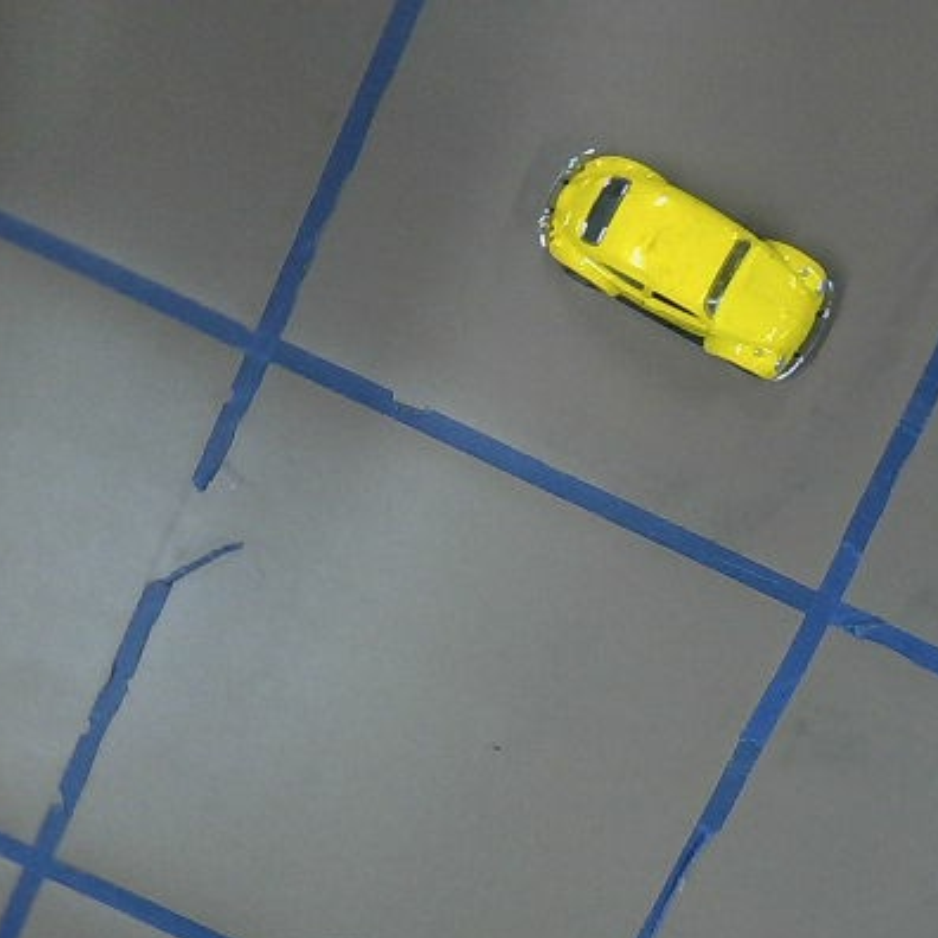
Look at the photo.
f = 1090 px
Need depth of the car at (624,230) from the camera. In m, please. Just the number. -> 0.397
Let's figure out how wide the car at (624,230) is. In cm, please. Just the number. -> 4.5
